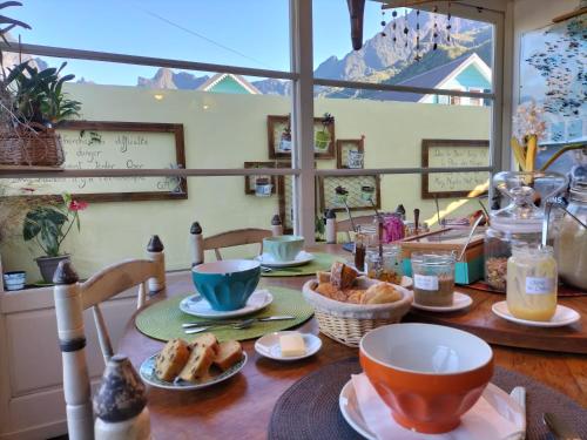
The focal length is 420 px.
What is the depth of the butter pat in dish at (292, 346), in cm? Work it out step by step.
Endpoints: (279, 344), (305, 344)
Physical size ~ 4.4 cm
Size in pixels = 305 - 279 = 26 px
Depth = focal length * physical size / size in pixels = 420 * 4.4 / 26 = 71.1 cm
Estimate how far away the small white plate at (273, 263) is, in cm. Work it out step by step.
Endpoints: (259, 261), (314, 257)
Physical size ~ 18.9 cm
Size in pixels = sqrt((314 - 259)**2 + (261 - 257)**2) = 55 px
Depth = focal length * physical size / size in pixels = 420 * 18.9 / 55 = 144.3 cm
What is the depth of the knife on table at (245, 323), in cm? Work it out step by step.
Endpoints: (182, 327), (295, 317)
Physical size ~ 24.3 cm
Size in pixels = sqrt((295 - 182)**2 + (327 - 317)**2) = 113 px
Depth = focal length * physical size / size in pixels = 420 * 24.3 / 113 = 90.3 cm
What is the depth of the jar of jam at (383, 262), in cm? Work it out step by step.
Endpoints: (393, 245), (393, 283)
Physical size ~ 9.1 cm
Size in pixels = 283 - 245 = 38 px
Depth = focal length * physical size / size in pixels = 420 * 9.1 / 38 = 100.6 cm
